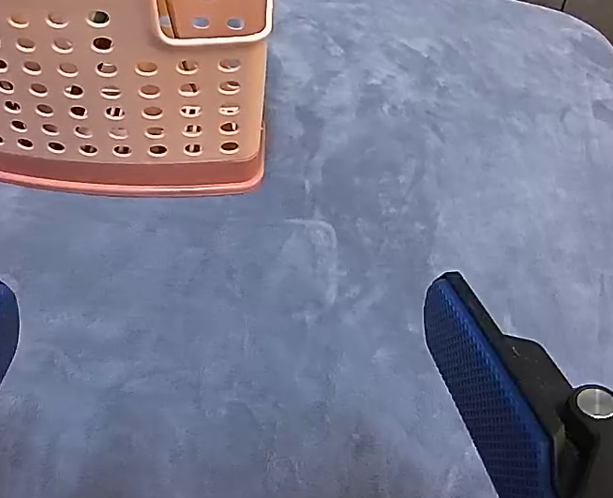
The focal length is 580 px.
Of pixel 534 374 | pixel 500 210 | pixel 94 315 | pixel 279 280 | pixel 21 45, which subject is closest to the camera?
pixel 534 374

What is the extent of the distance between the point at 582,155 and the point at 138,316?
30.4cm

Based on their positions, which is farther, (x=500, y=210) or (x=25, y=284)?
(x=500, y=210)

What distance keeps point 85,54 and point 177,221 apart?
0.351ft

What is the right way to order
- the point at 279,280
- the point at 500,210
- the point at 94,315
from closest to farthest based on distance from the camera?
the point at 94,315, the point at 279,280, the point at 500,210

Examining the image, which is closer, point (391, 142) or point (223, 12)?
point (223, 12)

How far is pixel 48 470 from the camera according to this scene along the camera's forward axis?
22.7 centimetres

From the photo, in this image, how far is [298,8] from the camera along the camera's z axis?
1.423ft

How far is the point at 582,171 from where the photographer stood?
1.181 feet

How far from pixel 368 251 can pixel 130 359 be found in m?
0.13

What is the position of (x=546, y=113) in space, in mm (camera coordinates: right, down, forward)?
(177, -90, 390)

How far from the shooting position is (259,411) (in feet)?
0.85

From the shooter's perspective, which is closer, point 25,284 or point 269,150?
point 25,284

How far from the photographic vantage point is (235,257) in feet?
0.99

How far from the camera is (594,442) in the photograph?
7.2 cm

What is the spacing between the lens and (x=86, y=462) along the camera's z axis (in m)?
0.23

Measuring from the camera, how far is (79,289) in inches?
11.01

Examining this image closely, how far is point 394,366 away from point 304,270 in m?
0.07

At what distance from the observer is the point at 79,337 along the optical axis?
26.5 cm

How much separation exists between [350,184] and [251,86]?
0.09 m

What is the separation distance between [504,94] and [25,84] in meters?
0.32

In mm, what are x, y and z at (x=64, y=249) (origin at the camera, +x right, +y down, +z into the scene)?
(-128, 4, 291)

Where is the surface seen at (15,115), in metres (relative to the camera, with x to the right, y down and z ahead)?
(-0.151, -0.066, 0.269)
